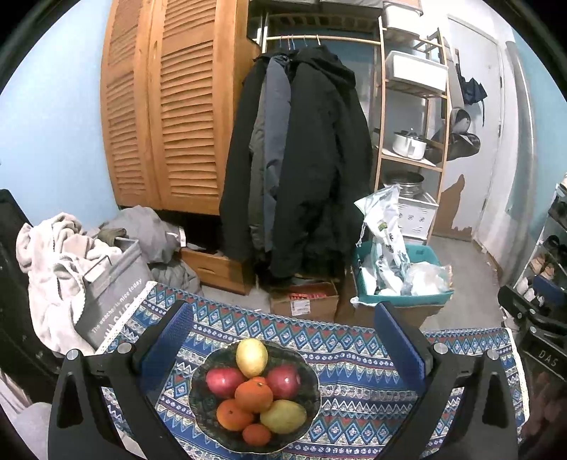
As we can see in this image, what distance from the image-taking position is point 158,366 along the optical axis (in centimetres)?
6.8

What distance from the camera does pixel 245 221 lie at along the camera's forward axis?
69.9 centimetres

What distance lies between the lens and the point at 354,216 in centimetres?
64.7

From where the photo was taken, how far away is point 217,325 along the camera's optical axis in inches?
18.75

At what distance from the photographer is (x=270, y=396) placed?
0.287 metres

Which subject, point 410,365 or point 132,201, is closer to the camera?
point 410,365

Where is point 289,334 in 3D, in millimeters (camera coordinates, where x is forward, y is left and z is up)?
(461, -17, -218)

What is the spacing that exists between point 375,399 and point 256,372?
0.246 metres

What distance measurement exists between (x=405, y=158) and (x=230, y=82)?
68.2 centimetres

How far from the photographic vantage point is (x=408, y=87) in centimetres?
61.9

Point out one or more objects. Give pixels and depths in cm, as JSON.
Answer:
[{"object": "yellow-green mango", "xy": [283, 417], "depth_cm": 26.2}, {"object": "yellow lemon", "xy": [251, 357], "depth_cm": 35.1}, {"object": "dark patterned bowl", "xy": [198, 400], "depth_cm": 31.7}, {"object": "blue patterned tablecloth", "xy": [354, 371], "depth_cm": 36.2}]

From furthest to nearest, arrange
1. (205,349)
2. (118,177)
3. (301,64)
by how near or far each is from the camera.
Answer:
(118,177), (301,64), (205,349)

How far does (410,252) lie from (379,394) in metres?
0.617

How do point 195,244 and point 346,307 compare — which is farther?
point 195,244

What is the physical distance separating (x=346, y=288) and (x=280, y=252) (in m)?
0.311

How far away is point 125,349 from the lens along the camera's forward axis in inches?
2.37

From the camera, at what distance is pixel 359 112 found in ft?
2.496

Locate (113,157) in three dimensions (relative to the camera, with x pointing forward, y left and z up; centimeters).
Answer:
(78.2, 83.9, 40.4)
